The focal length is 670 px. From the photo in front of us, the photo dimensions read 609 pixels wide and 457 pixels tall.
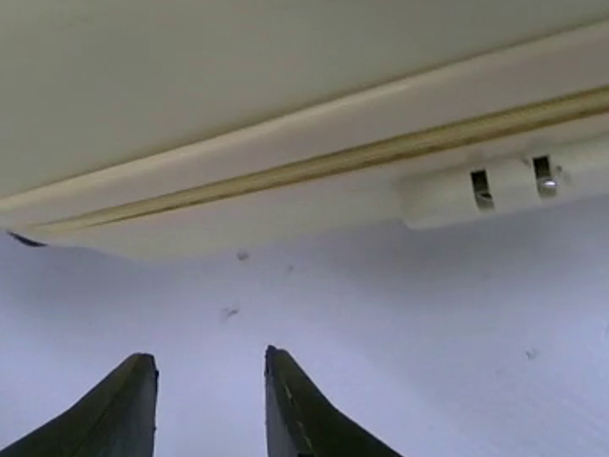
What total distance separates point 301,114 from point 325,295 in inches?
6.01

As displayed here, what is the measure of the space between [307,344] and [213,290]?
5.4 cm

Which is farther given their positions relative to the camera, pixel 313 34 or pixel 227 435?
pixel 227 435

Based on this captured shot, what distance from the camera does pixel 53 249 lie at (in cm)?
35.2

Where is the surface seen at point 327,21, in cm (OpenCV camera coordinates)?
(0.4, -3.8, 12.8)

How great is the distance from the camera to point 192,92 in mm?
143

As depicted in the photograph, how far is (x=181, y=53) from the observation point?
13.3 centimetres

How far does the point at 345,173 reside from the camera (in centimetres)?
18.2

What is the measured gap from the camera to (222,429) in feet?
0.954

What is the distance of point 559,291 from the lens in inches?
10.28

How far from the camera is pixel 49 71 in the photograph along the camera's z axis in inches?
5.32

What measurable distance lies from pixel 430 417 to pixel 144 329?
0.141m

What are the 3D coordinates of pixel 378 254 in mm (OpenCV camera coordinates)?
(31, 12, 290)

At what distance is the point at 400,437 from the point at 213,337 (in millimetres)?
95

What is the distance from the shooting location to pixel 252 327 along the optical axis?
300 mm

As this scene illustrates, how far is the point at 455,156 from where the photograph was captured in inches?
6.99

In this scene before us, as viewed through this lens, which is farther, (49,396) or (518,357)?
(49,396)

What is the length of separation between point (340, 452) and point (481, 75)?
0.285ft

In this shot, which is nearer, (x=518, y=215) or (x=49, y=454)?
(x=49, y=454)

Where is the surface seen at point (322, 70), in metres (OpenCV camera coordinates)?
(0.003, -0.032, 0.139)

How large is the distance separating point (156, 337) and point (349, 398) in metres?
0.100

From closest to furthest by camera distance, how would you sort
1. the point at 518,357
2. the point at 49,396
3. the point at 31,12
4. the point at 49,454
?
the point at 49,454
the point at 31,12
the point at 518,357
the point at 49,396

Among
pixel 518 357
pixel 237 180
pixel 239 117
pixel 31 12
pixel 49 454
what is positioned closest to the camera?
pixel 49 454
